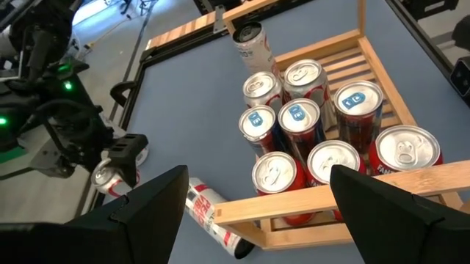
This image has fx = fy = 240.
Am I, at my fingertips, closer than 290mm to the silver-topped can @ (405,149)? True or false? True
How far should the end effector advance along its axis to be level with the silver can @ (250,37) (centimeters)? Around 33.1cm
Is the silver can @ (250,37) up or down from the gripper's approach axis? Up
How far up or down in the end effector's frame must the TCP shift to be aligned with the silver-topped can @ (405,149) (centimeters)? 4.0cm down
